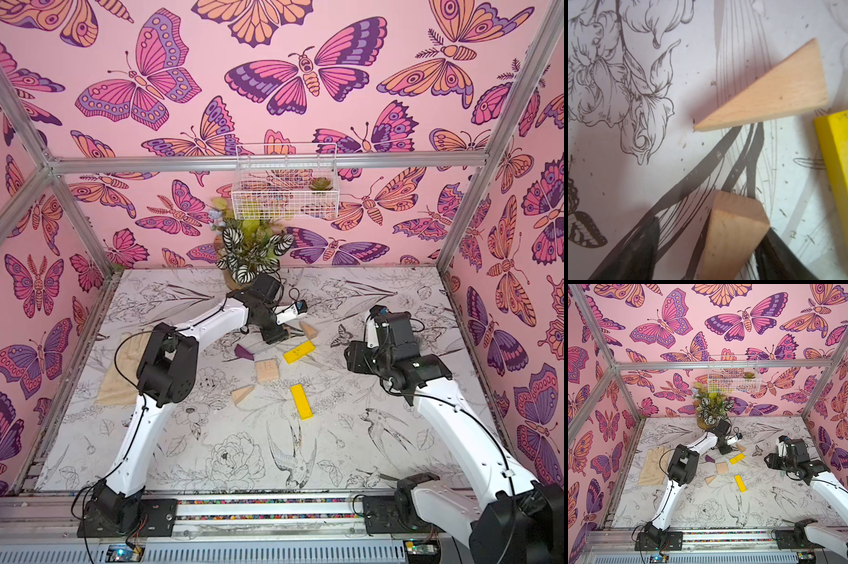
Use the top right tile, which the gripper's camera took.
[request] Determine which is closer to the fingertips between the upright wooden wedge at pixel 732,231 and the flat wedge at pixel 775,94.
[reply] Between the upright wooden wedge at pixel 732,231 and the flat wedge at pixel 775,94, the end effector is closest to the upright wooden wedge.
